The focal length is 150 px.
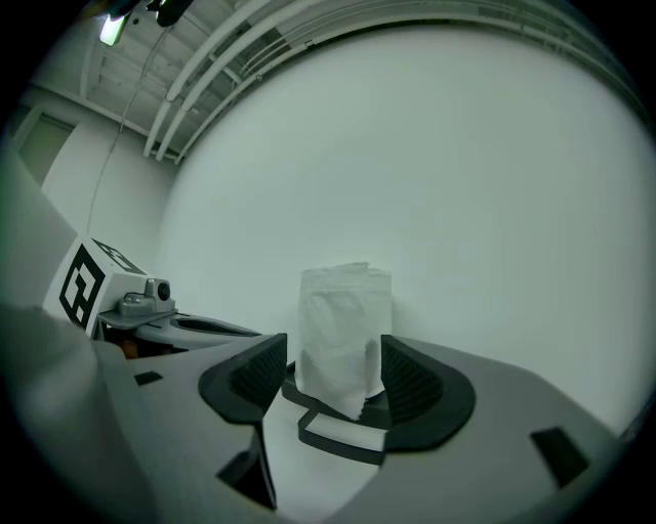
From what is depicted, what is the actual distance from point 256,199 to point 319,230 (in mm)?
205

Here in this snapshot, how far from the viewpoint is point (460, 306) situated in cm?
14.3

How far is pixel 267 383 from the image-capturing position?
0.067m

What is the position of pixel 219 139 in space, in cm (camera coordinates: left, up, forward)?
(65.4, 72.0, 67.2)

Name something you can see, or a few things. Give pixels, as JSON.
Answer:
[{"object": "toilet paper roll", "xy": [343, 318]}]

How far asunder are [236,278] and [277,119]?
20.79 inches

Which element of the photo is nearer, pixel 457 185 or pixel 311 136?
pixel 457 185

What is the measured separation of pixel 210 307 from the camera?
1.132 feet

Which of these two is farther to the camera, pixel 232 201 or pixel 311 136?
pixel 232 201

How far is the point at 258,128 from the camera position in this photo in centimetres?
44.5

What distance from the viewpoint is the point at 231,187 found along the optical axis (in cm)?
41.1

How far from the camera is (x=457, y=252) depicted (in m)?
0.155

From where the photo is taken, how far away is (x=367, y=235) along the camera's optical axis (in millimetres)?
208

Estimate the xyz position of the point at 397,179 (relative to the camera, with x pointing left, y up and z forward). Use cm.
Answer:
(-10.1, 11.8, 20.3)

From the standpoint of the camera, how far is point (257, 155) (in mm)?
386

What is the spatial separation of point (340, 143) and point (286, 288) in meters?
0.290

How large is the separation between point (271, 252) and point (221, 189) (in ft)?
1.252

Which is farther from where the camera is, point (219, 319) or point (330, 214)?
point (219, 319)
